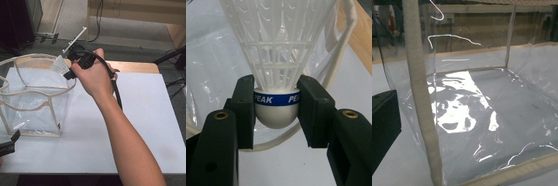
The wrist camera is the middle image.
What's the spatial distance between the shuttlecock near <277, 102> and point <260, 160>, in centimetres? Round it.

Measured point to point, the shuttlecock near <277, 102> and point <260, 160> are 24 centimetres apart.

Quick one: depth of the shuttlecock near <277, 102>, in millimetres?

Seen from the camera, the shuttlecock near <277, 102> lies at a depth of 91 millimetres.

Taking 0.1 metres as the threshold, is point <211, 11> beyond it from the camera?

Yes

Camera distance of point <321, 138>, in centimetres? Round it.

The distance between the lens and point <321, 138> is 8 centimetres.

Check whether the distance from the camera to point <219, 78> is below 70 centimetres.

Yes

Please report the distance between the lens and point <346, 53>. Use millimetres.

In camera coordinates, point <346, 53> has a depth of 367 millimetres.

